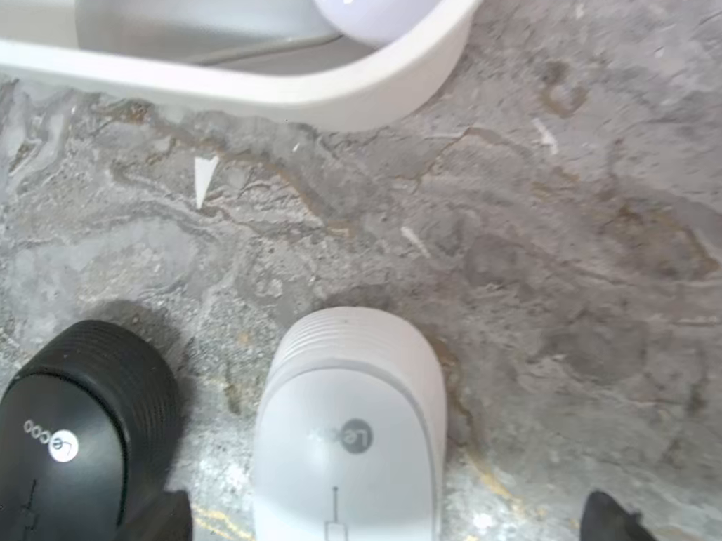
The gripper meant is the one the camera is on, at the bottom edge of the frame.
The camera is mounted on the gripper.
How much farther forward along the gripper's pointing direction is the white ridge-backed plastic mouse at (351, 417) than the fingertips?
Looking down the gripper's axis, the fingertips are behind the white ridge-backed plastic mouse at (351, 417) by 3.9 centimeters.
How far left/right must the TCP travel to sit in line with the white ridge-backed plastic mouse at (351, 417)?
Relative to the jaws, the side-to-side position of the white ridge-backed plastic mouse at (351, 417) is 1.1 centimeters to the left.
